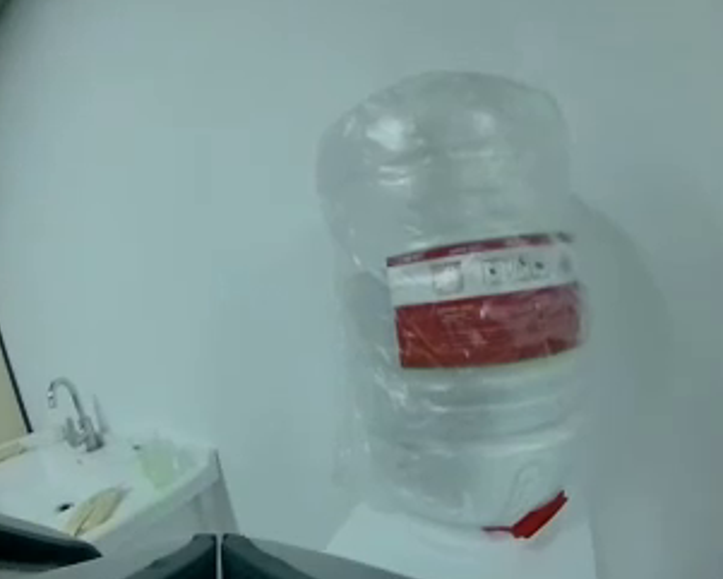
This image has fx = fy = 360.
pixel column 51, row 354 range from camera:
36.5 inches
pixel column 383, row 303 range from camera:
13.4 inches
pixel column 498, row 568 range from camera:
12.3 inches
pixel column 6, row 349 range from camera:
43.2 inches
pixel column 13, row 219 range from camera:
37.3 inches
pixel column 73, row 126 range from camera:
30.9 inches
